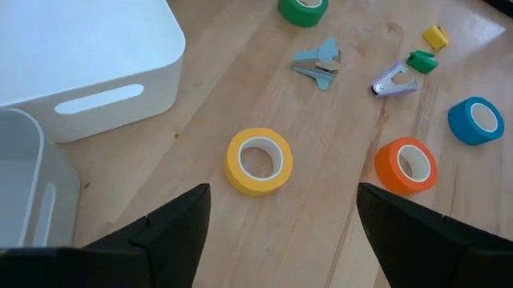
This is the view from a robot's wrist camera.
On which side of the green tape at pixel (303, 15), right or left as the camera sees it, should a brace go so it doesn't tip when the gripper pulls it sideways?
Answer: Left
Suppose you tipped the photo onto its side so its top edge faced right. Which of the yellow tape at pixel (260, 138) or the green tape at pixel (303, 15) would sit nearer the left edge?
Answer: The yellow tape
